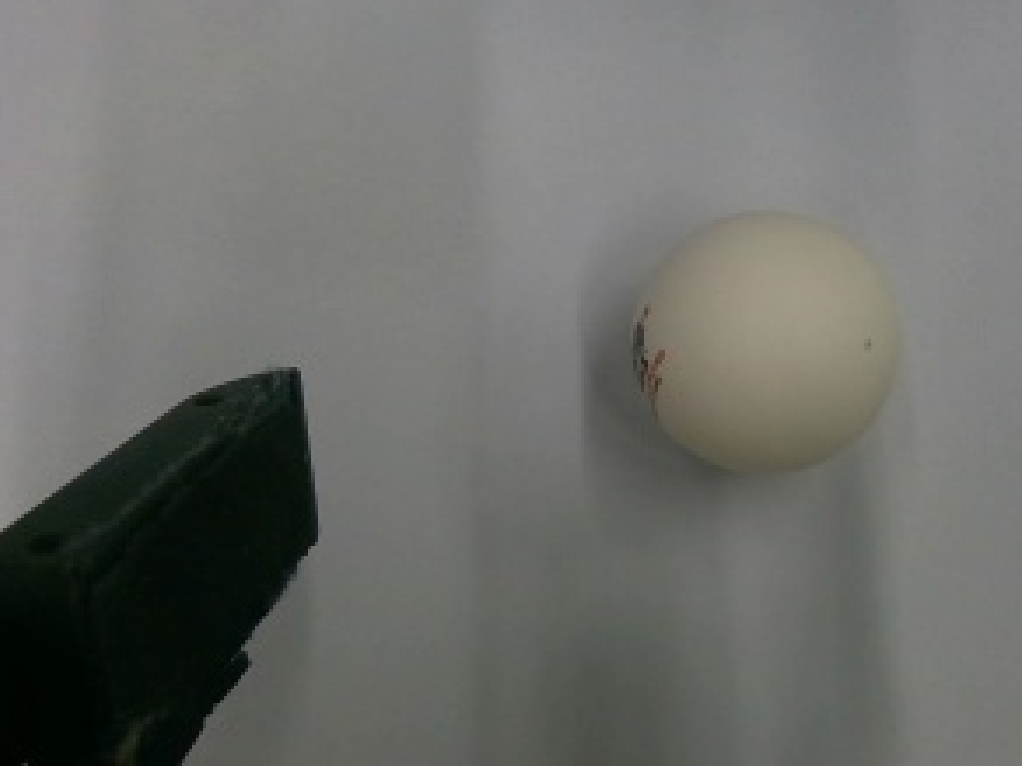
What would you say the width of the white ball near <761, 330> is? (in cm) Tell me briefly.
3.7 cm
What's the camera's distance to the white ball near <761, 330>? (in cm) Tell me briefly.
Its depth is about 10.4 cm.
